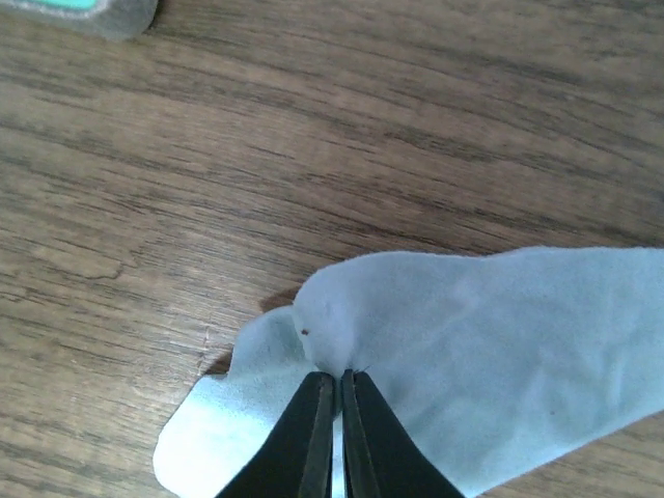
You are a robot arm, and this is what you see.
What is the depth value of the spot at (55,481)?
0.111 m
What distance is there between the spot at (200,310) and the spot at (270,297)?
0.018 m
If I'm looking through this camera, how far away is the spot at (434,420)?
0.099 m
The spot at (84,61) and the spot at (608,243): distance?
0.122 m
